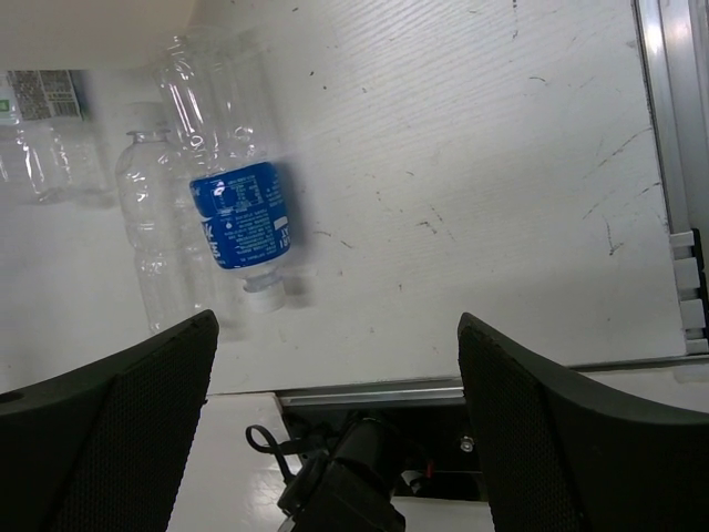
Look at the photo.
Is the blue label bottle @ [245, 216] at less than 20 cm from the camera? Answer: No.
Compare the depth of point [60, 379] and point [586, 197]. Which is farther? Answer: Point [586, 197].
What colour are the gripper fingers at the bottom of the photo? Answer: Black
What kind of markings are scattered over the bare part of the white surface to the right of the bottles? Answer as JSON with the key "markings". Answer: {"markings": "small dark scuffs and scratches"}
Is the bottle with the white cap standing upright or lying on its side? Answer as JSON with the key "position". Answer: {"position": "lying on its side"}
